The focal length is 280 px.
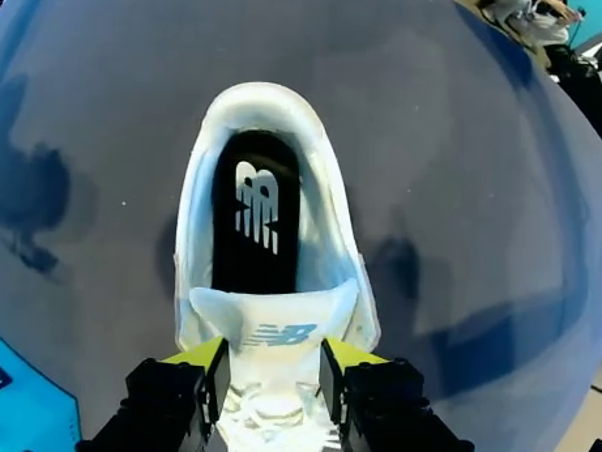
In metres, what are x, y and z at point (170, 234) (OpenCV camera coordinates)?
(-0.107, 0.007, 0.210)

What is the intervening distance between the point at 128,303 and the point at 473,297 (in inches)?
12.99

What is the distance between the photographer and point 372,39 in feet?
0.759

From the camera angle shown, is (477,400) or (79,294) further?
(477,400)

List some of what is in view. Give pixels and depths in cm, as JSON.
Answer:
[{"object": "white shoe", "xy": [272, 241], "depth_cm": 17.7}]

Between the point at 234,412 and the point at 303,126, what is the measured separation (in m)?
0.162

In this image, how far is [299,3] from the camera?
226 mm

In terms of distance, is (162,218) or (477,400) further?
(477,400)

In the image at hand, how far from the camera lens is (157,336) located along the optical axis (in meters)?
0.206

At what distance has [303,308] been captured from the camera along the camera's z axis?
10.5cm

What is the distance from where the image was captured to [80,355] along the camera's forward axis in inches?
7.70

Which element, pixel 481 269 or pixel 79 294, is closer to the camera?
pixel 79 294

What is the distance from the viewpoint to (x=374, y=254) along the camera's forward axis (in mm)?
225

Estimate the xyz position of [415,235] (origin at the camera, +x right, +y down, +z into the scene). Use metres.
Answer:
(0.102, 0.008, 0.229)

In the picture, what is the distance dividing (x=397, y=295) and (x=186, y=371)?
0.195 metres

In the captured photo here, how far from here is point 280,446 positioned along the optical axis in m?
0.145

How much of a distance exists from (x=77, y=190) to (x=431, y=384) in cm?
40.5

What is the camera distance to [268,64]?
0.221 metres
